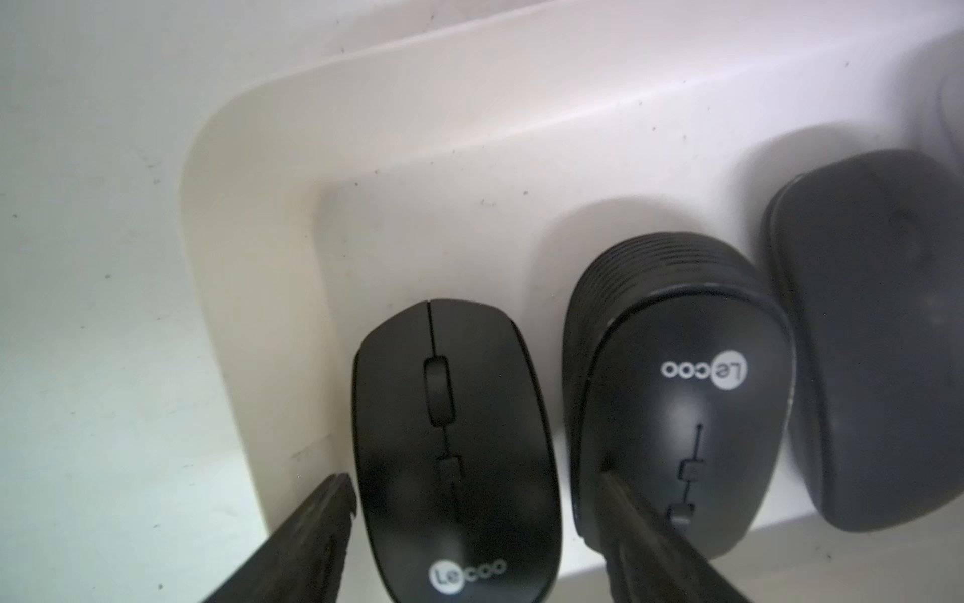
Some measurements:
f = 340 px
1. I'm aiming for the scroll wheel at <437, 365>: left or right from here?
(a) left (b) right
(a) left
2. Is the black mouse at <453, 442> within 4 cm of the gripper's line of approach?
(a) No (b) Yes
(b) Yes
3. Estimate how far from the lens the scroll wheel at <437, 365> is.
(a) 25 cm (b) 42 cm (c) 9 cm (d) 15 cm
(c) 9 cm
